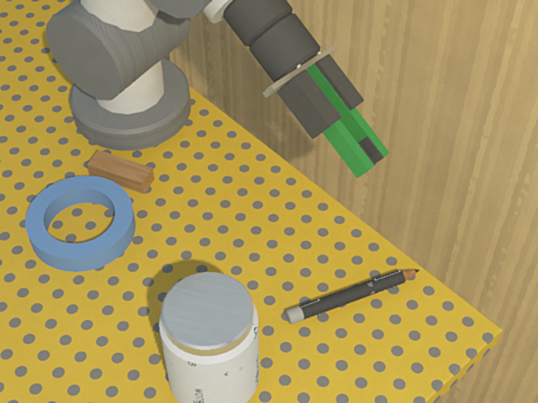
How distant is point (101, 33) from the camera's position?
0.912 meters

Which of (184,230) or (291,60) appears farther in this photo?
(184,230)

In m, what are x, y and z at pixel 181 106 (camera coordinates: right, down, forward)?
(-0.103, -0.112, 1.036)

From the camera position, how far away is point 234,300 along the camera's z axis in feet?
2.478

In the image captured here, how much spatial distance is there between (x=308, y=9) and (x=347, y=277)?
44.5 cm

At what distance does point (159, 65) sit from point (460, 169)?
411mm

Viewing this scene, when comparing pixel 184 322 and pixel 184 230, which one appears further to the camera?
pixel 184 230

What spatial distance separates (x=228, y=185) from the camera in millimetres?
1000

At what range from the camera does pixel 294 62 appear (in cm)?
83.3

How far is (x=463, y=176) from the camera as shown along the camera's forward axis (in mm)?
1142

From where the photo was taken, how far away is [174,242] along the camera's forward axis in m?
0.948

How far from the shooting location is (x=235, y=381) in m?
0.774

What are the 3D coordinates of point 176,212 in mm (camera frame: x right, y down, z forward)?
(-103, 13, 974)

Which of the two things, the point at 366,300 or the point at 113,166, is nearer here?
the point at 366,300

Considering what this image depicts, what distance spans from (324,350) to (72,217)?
0.318 meters

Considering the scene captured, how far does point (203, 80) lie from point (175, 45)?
545mm

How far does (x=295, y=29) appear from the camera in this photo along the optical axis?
838mm
